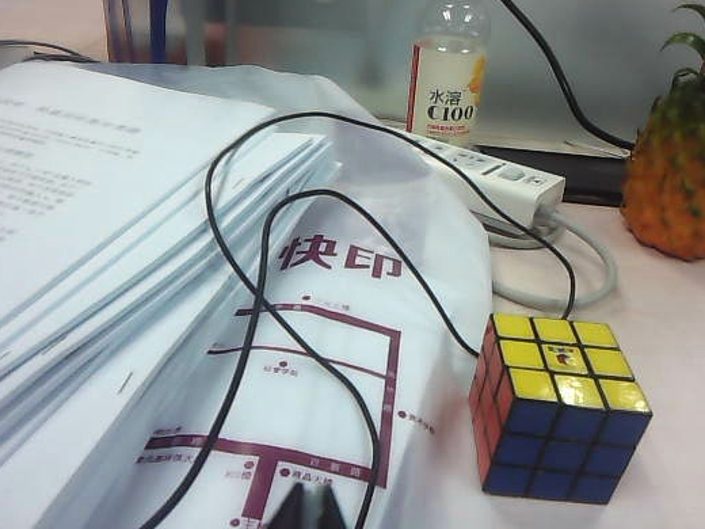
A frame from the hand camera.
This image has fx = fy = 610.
> Which one is more in the foreground, the spot at x=384, y=376 or the spot at x=380, y=209?
A) the spot at x=380, y=209
B) the spot at x=384, y=376
B) the spot at x=384, y=376
> Measure the power strip at x=496, y=181 to the spot at x=605, y=304, straight line.
A) 18.8 centimetres
B) 11.7 centimetres
B) 11.7 centimetres
> what is distance of the spot at x=605, y=304 to the camera
A) 215.1 centimetres
B) 40.4 centimetres
C) 123.2 centimetres
D) 70.6 centimetres
B) 40.4 centimetres
> Who is nearer to the camera, the spot at x=658, y=50 or the spot at x=327, y=376?
A) the spot at x=327, y=376
B) the spot at x=658, y=50
A) the spot at x=327, y=376
